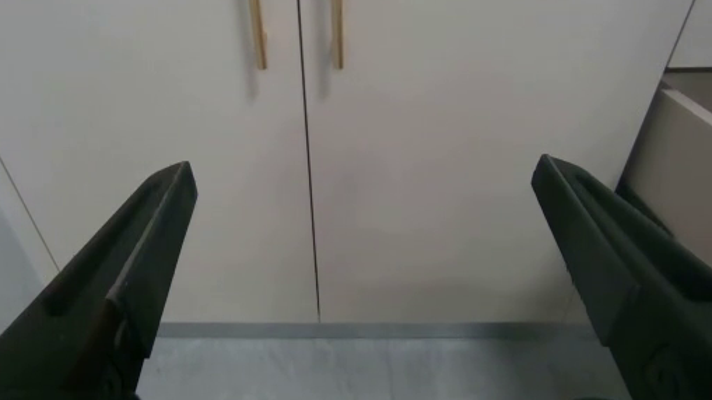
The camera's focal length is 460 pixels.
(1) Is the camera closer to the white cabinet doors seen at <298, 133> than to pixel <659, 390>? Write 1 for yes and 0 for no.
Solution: 0
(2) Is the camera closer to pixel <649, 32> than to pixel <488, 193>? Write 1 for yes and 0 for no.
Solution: 1
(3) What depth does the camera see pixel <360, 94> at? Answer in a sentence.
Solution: Relative to the camera, pixel <360, 94> sits at a depth of 0.472 meters.
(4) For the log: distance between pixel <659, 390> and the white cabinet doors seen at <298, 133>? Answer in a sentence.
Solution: The actual distance between pixel <659, 390> and the white cabinet doors seen at <298, 133> is close to 0.445 meters.
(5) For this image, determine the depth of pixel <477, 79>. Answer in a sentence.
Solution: Relative to the camera, pixel <477, 79> sits at a depth of 0.466 meters.
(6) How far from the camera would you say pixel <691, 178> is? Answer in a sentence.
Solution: The scene depth at pixel <691, 178> is 0.466 meters.
